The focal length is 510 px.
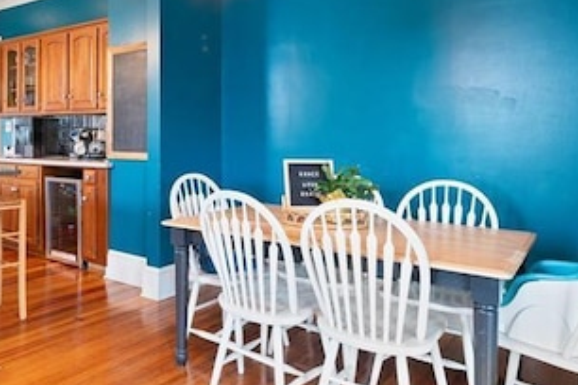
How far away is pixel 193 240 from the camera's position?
2.58 m

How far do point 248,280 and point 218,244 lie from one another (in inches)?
7.8

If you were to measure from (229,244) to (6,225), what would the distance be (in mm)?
3534

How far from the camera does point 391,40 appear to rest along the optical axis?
11.2 ft

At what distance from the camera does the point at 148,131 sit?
3647 millimetres

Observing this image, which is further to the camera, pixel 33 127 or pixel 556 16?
pixel 33 127

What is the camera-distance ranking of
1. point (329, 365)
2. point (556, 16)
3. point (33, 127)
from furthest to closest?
point (33, 127)
point (556, 16)
point (329, 365)

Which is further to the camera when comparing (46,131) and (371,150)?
(46,131)

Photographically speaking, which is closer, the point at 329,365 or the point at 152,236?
the point at 329,365

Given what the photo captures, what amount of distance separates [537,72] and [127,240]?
9.58ft

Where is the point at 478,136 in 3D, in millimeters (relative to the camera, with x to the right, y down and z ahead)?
(1066, -345, 3225)

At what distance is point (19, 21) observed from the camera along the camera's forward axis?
215 inches

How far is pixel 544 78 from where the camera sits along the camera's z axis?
119 inches

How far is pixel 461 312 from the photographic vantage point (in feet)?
7.63

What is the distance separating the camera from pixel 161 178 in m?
3.59

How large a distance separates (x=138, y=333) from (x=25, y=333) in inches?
26.2

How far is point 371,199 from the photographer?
317cm

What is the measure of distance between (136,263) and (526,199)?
8.54 ft

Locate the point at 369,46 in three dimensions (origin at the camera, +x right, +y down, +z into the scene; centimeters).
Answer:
(50, -99, 348)

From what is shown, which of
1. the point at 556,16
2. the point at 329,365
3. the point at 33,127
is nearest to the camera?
the point at 329,365

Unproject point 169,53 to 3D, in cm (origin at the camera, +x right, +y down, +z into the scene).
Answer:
(-88, -101, 354)

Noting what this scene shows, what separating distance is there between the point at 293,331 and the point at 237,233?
4.49 feet

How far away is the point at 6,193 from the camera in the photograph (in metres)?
4.76
